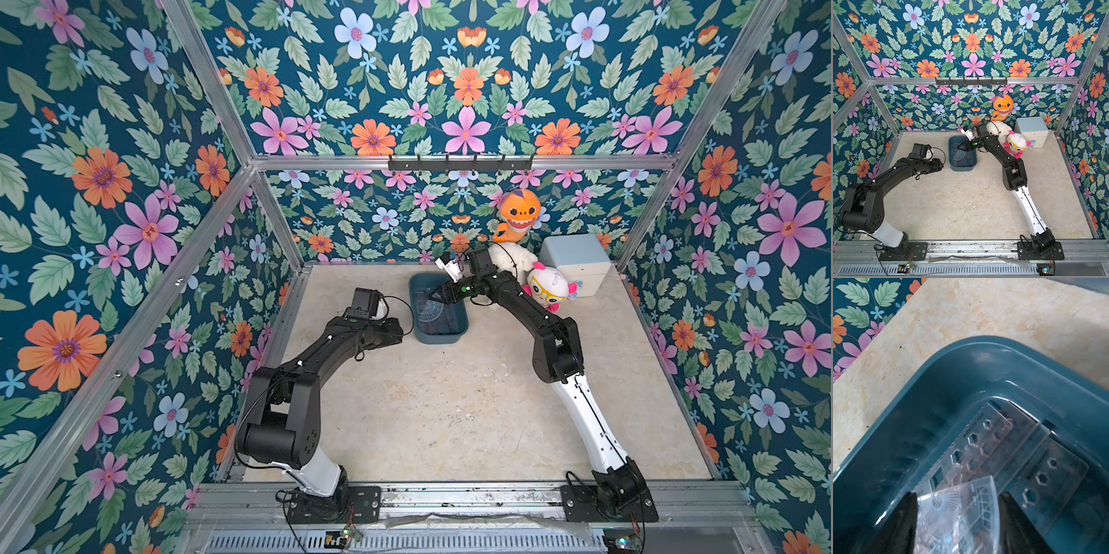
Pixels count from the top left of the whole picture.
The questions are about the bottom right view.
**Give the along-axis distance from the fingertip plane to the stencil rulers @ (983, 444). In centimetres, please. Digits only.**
7.4

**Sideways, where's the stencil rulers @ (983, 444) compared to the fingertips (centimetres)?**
right by 2.7

